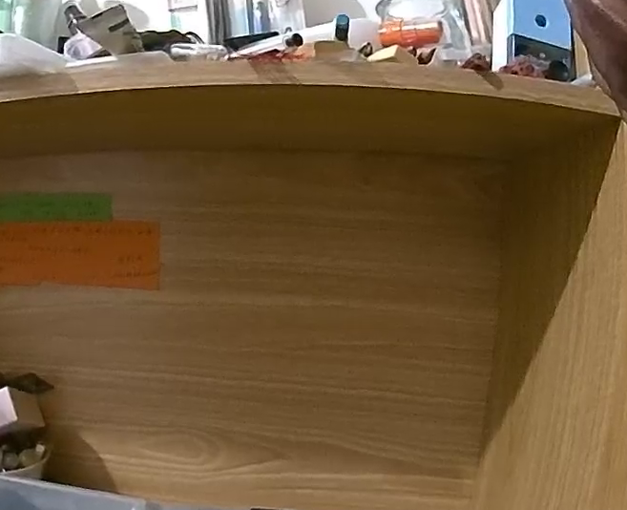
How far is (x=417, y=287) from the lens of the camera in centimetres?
53.8

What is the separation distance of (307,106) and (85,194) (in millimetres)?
270

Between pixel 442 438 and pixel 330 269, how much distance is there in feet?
0.630

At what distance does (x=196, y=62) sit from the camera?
315 millimetres

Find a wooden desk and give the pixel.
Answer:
[406,506]

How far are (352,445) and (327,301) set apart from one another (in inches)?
5.44

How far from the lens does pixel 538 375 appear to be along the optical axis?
428 millimetres

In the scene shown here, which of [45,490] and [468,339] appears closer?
[45,490]

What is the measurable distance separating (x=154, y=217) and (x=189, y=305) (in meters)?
0.088

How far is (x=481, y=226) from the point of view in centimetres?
53.7

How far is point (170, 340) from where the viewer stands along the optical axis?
1.756ft

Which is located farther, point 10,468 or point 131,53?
point 10,468

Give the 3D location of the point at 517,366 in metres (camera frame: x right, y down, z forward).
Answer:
(0.176, 0.085, 0.475)

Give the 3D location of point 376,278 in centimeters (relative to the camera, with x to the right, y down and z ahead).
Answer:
(5.7, 2.0, 53.8)

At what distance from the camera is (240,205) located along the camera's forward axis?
0.535 metres

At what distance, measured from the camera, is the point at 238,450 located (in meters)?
0.536

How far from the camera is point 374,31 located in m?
0.354
